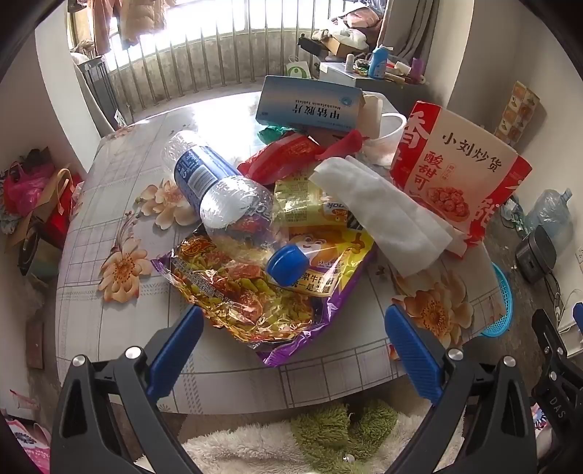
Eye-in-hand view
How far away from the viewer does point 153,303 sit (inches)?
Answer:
7.6in
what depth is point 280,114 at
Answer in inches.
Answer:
10.2in
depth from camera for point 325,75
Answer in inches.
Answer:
39.4in
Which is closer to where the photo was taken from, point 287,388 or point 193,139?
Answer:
point 287,388
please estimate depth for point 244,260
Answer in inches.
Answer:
7.4in
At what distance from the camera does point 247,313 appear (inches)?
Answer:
7.1in
